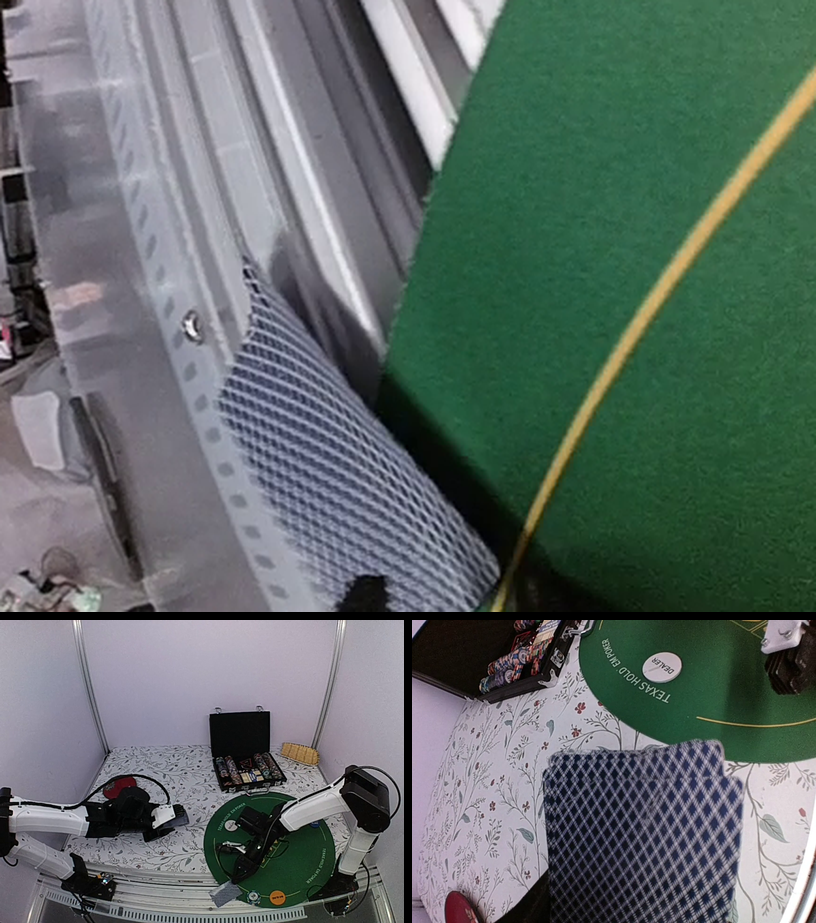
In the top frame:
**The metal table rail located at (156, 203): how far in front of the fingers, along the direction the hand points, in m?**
0.117 m

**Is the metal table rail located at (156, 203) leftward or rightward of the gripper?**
left

